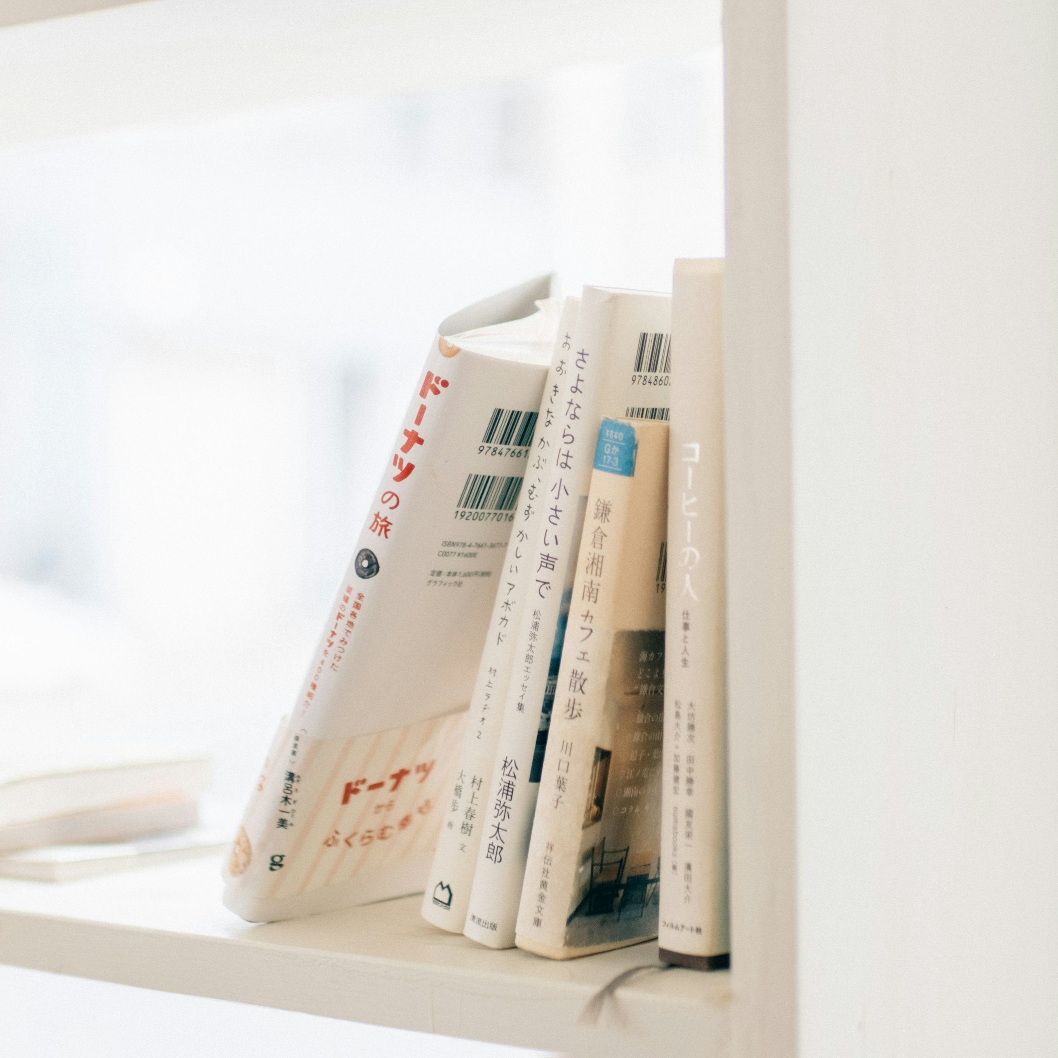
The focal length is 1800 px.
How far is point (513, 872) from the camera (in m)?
0.458
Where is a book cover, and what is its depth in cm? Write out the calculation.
Pixel: (694, 644)
Edges: (694, 968), (699, 264)
Size in pixels = √((699 − 694)² + (968 − 264)²) = 704 px
Real size ≈ 17.0 cm
Distance from the camera = focal length × real size ÷ size in pixels = 1800 × 17.0 ÷ 704 = 43.5 cm
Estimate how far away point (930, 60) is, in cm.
44.5
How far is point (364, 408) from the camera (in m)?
0.806
